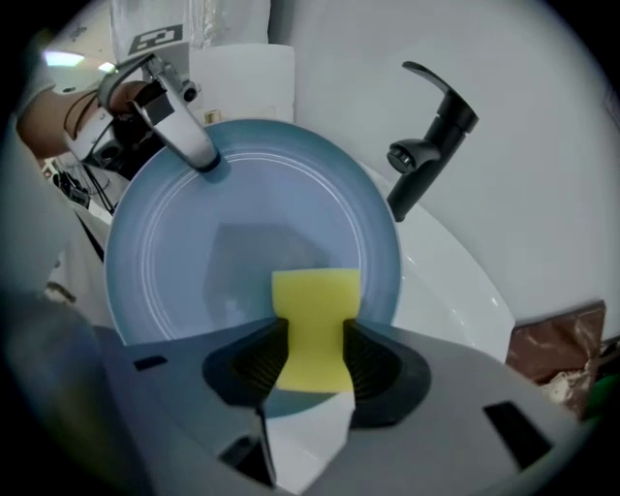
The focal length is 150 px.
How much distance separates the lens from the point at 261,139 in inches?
4.34

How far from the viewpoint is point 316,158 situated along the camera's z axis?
119 mm

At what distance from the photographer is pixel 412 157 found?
87 mm

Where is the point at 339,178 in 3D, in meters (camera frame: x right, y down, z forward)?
(0.022, -0.061, 0.123)

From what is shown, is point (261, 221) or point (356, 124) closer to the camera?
point (261, 221)

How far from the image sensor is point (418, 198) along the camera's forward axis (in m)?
0.17

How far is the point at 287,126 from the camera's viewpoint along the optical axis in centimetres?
10.6

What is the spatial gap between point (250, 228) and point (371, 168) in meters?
0.30

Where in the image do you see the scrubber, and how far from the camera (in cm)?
[315,310], 9.6 cm

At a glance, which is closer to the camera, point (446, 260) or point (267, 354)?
point (267, 354)

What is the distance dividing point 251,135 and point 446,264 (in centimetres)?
30.1

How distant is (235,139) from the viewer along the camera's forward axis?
0.346 feet

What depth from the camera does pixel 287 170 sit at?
122 millimetres

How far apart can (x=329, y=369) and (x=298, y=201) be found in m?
0.14

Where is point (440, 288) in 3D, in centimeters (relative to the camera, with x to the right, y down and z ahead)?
(17.8, 5.9, 16.6)

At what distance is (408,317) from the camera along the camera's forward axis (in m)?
0.20

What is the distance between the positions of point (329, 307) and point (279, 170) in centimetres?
12.2

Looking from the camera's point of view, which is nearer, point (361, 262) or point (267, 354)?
point (267, 354)
